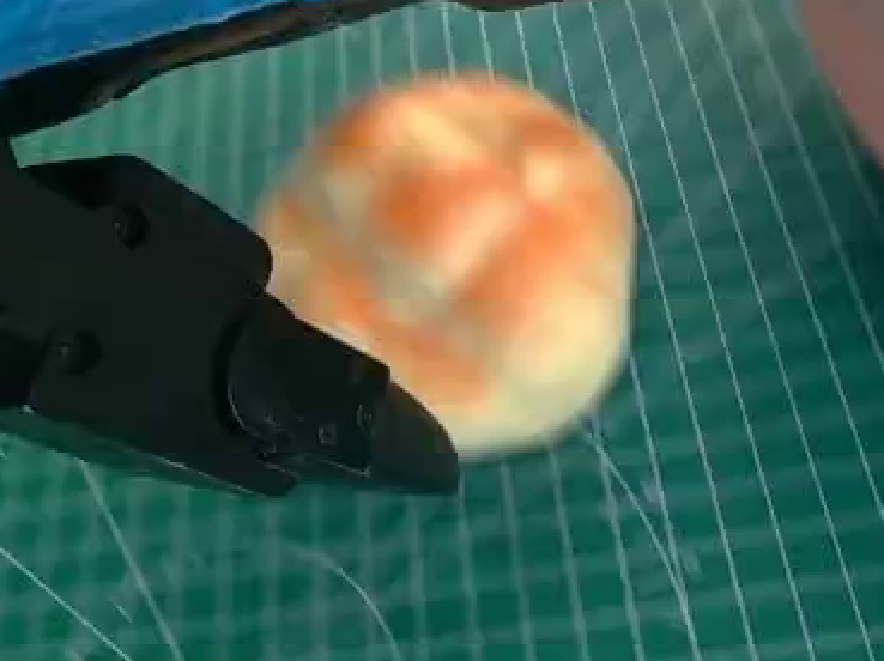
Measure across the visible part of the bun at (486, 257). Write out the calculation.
Real size: about 7.0 cm
Edges: (329, 123), (618, 371)
Size in pixels = sqrt((618 - 329)^2 + (371 - 123)^2) = 381 px
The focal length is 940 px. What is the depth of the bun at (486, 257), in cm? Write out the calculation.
Distance from the camera = focal length * real size / size in pixels = 940 * 7.0 / 381 = 17.3 cm
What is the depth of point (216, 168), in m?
0.235
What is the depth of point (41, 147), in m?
0.250
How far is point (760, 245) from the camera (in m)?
0.205
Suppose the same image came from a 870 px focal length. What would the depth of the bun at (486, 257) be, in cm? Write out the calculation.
Distance from the camera = focal length * real size / size in pixels = 870 * 7.0 / 381 = 16.0 cm
